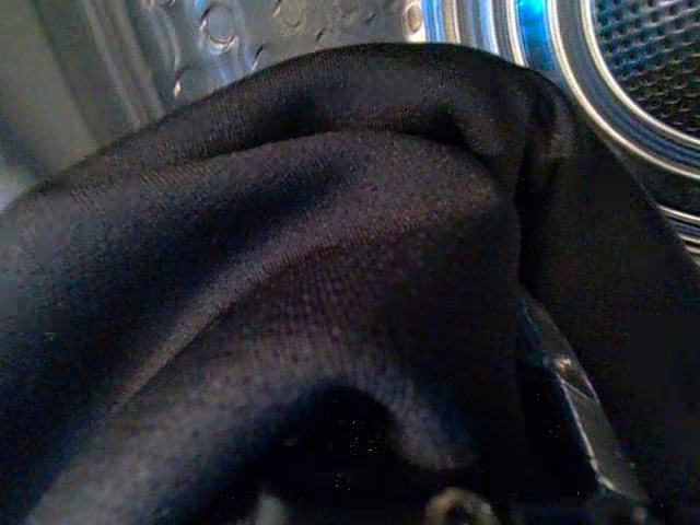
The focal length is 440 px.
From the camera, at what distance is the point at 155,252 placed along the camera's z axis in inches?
2.42

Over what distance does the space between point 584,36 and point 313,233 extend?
19.57 inches

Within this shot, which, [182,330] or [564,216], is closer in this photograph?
[182,330]

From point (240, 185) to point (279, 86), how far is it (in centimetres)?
2.0

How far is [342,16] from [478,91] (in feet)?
1.061

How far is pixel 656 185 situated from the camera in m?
0.456

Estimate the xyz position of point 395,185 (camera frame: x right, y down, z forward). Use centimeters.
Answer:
(0.6, -1.0, 6.0)

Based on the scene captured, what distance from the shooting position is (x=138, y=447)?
0.061 m

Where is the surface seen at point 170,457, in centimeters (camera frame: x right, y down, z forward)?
(-2.4, 2.7, 6.0)

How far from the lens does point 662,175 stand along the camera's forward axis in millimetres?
449

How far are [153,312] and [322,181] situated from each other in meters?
0.031

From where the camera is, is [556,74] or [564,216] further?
[556,74]

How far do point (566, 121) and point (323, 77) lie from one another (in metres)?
0.057

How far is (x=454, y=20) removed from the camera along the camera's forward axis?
1.467ft

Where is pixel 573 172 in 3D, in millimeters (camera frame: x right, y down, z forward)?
(48, -18, 95)

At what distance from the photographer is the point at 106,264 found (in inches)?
2.40

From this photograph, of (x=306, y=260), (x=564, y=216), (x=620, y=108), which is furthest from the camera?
(x=620, y=108)

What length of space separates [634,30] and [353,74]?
1.579 ft

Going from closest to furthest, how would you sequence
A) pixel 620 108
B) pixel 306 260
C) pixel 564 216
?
1. pixel 306 260
2. pixel 564 216
3. pixel 620 108

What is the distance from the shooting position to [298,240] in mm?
61

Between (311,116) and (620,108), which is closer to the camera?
(311,116)

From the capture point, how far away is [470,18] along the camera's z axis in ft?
1.467

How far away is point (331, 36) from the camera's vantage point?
1.119 ft
